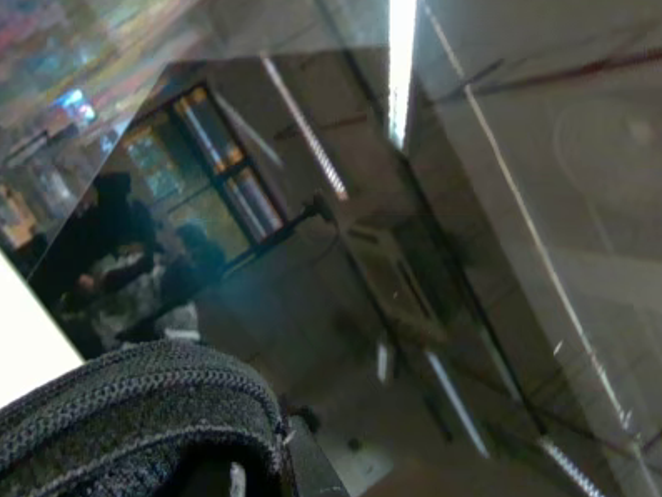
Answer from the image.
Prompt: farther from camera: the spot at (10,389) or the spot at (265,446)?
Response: The more distant is the spot at (10,389).

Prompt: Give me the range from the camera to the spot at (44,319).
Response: Somewhere near 42.4 centimetres.

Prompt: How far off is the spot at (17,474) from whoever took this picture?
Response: Roughly 6.7 centimetres.

